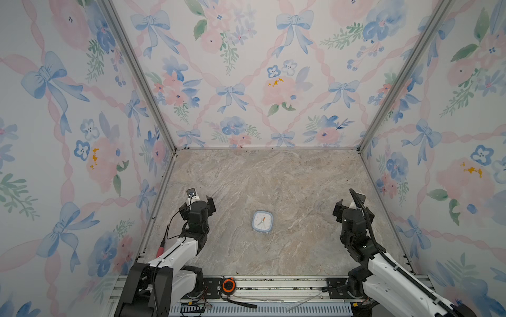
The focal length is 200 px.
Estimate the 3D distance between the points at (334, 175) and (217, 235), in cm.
70.1
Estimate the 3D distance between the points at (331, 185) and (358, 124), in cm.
40.0
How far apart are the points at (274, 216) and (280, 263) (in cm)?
21.3
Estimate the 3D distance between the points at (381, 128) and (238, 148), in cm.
83.4
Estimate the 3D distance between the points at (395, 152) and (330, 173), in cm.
32.4
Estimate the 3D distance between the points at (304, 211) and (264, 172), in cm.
31.0
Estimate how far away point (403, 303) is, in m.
0.538
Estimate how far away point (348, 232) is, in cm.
65.1
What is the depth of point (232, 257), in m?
0.834
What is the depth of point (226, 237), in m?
0.887
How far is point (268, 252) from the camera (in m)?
0.847
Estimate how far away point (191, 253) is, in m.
0.597
